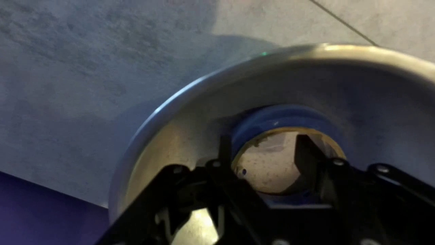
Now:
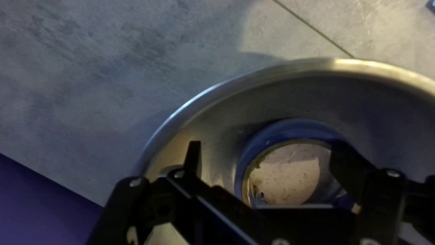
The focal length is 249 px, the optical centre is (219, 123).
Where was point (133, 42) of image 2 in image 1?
[121, 33]
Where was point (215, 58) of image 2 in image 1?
[214, 44]
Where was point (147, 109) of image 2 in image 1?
[144, 105]
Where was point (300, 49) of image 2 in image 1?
[304, 28]
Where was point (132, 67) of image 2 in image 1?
[123, 61]
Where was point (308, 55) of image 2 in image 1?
[313, 34]
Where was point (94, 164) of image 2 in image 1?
[92, 167]
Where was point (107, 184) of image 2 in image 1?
[108, 186]
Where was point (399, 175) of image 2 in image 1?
on the gripper
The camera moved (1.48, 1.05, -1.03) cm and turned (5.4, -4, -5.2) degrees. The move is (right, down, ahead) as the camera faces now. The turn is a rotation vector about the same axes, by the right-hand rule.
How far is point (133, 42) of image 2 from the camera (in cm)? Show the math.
In image 1: (121, 33)
Lens distortion: small
Corrected for the turn = (121, 33) rotated by (-5.4, 4, 5.2) degrees = (150, 53)
Parallax in x = 150 - 133 = 17 px
Pixels from centre = 150 - 219 = -69 px
Depth = (focal length * move right - pixels from centre * move ahead) / parallax = (249 * 1.48 - (-69) * (-1.03)) / 17 = (368.52 - 71.07) / 17 = 297.45 / 17 = 17.5 cm
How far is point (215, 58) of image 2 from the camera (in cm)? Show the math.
In image 1: (214, 44)
Lens distortion: small
Corrected for the turn = (214, 44) rotated by (-5.4, 4, 5.2) degrees = (237, 70)
Parallax in x = 237 - 215 = 22 px
Pixels from centre = 237 - 219 = 18 px
Depth = (focal length * move right - pixels from centre * move ahead) / parallax = (249 * 1.48 - 18 * (-1.03)) / 22 = (368.52 - (-18.54)) / 22 = 387.06 / 22 = 17.6 cm
